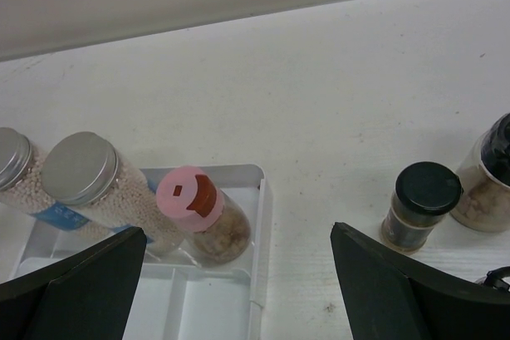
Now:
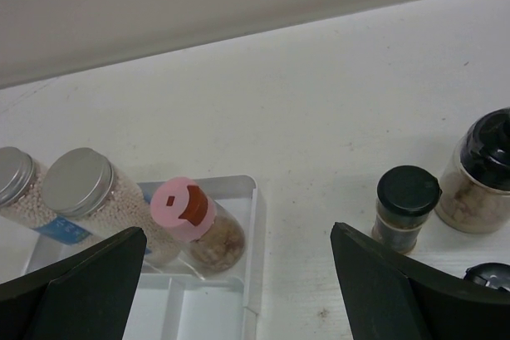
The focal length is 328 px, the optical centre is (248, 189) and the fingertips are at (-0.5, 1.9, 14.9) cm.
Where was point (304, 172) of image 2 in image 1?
[312, 163]
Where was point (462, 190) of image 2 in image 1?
[476, 187]
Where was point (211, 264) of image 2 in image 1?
[215, 255]
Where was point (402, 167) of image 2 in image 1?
[422, 164]
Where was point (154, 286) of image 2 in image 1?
[156, 276]
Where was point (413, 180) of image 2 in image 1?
[433, 178]
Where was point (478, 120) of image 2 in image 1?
[504, 117]
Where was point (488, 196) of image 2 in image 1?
[503, 194]
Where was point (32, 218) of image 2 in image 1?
[30, 203]
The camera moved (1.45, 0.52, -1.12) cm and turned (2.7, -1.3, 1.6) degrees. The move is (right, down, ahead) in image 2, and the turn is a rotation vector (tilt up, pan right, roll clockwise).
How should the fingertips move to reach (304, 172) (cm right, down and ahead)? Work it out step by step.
Match in image 1: (312, 163)
Lens distortion: small
Corrected for the turn = (312, 163) rotated by (-2.7, 1.3, -1.6) degrees = (319, 177)
Shift in x = 319 - 304 = 15 px
Pixels from centre = 319 - 248 = 71 px
Depth = (focal length * move right - pixels from centre * move ahead) / shift = (328 * 1.45 - 71 * (-1.12)) / 15 = (475.6 - (-79.52)) / 15 = 555.12 / 15 = 37.0 cm
Right of the camera = (x - centre x) * depth / focal length = (304 - 248) * 37.0 / 328 = 6.3 cm
Down from the camera = (y - centre y) * depth / focal length = (172 - 189) * 37.0 / 328 = -1.9 cm
From the fingertips = (right, down, depth) - fingertips = (6.3, -1.9, 37.0) - (-0.5, 1.9, 14.9) = (6.8, -3.8, 22.1) cm
Between the fingers? no
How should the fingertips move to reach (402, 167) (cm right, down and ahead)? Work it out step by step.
Match in image 1: (422, 164)
Lens distortion: small
Corrected for the turn = (422, 164) rotated by (-2.7, 1.3, -1.6) degrees = (431, 174)
Shift in x = 431 - 402 = 29 px
Pixels from centre = 431 - 248 = 183 px
Depth = (focal length * move right - pixels from centre * move ahead) / shift = (328 * 1.45 - 183 * (-1.12)) / 29 = (475.6 - (-204.96)) / 29 = 680.56 / 29 = 23.5 cm
Right of the camera ~ 11.2 cm
Down from the camera ~ -1.6 cm
From the fingertips = (right, down, depth) - fingertips = (11.2, -1.6, 23.5) - (-0.5, 1.9, 14.9) = (11.7, -3.5, 8.6) cm
Between the fingers? no
